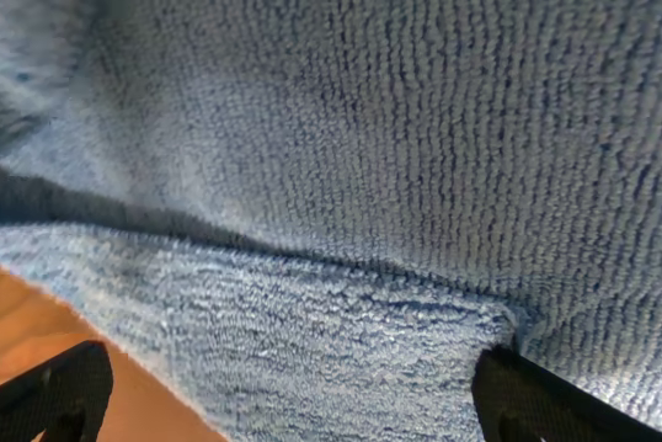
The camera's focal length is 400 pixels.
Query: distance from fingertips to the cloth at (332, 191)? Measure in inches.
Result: The gap is 1.7 inches.
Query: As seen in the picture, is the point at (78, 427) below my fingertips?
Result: Yes.
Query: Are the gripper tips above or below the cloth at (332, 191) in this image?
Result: In the image, the gripper tips are below the cloth at (332, 191).
